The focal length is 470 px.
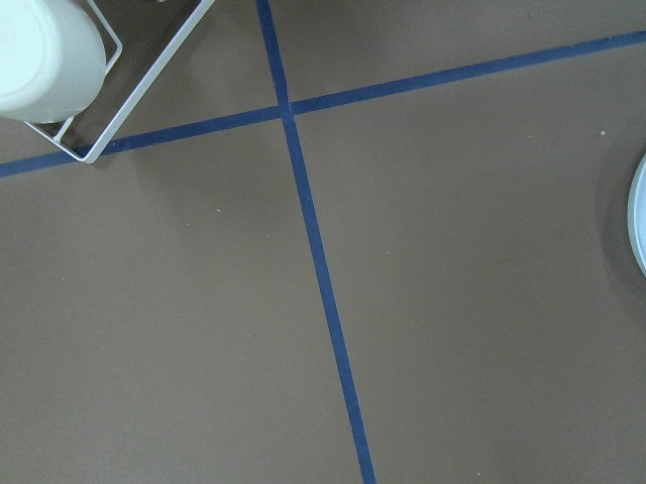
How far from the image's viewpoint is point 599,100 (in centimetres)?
37.7

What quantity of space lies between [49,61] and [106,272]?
0.623ft

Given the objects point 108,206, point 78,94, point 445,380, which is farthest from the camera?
point 445,380

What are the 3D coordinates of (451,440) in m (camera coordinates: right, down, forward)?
(0.103, 0.157, 0.377)

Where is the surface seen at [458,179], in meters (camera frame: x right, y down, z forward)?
(0.107, -0.051, 0.370)

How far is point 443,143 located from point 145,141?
0.747 ft

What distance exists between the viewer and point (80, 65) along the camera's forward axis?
0.223m

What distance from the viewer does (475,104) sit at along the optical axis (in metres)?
0.369

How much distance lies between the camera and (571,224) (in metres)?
0.378

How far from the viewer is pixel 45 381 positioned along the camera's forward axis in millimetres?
352

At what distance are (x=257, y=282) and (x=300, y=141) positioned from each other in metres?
0.113

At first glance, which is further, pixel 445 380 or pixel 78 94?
pixel 445 380

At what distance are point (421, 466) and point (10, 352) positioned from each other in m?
0.328

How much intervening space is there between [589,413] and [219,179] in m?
0.354

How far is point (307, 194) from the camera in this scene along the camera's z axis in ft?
1.188

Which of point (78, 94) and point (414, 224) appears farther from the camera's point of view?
point (414, 224)

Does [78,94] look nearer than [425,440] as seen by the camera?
Yes

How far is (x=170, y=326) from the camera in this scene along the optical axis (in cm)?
35.7

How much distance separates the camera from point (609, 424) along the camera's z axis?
0.386 m

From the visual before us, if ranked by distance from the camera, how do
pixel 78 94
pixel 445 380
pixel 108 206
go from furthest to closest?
pixel 445 380 → pixel 108 206 → pixel 78 94

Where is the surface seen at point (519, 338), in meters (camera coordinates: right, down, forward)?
(0.158, 0.075, 0.378)

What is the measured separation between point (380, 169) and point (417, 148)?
3.4 centimetres

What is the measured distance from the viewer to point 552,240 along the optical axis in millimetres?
378
